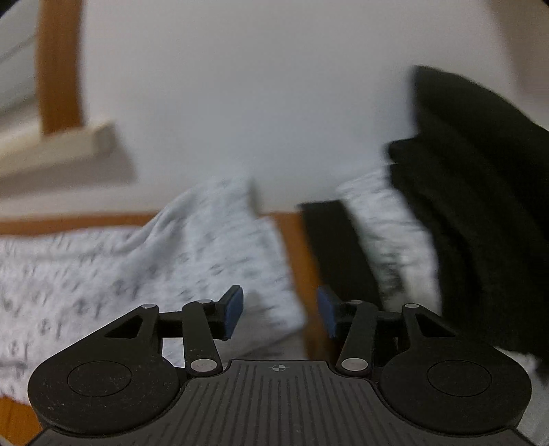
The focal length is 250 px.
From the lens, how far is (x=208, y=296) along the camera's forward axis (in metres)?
0.17

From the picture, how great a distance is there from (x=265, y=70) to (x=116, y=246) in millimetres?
228

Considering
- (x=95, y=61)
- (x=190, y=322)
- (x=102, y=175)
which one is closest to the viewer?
(x=190, y=322)

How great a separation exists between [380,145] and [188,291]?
257 mm

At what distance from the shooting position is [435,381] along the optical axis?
0.145 ft

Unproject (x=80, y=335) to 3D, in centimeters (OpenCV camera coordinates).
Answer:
(-14.0, 7.6, 13.0)

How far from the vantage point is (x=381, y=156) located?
0.941ft

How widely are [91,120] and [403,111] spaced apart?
1.207 ft

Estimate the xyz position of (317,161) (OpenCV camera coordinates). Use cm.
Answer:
(4.4, -7.7, 28.7)

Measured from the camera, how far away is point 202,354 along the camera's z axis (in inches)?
2.46

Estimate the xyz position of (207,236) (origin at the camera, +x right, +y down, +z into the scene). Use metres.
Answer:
(-0.065, 0.008, 0.230)

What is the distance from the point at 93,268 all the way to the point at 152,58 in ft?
0.71

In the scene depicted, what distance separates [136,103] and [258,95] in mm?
135

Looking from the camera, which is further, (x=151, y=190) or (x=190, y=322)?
(x=151, y=190)

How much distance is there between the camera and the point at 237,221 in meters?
0.25

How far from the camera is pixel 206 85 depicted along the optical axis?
0.23 metres

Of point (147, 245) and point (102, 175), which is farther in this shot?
point (102, 175)

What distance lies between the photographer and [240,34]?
0.20 metres

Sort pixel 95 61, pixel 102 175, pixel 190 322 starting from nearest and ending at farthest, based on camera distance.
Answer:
1. pixel 190 322
2. pixel 95 61
3. pixel 102 175

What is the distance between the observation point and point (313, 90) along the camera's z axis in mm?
242

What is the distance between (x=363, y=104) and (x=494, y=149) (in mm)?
168

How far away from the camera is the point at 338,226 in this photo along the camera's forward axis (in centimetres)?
24.1
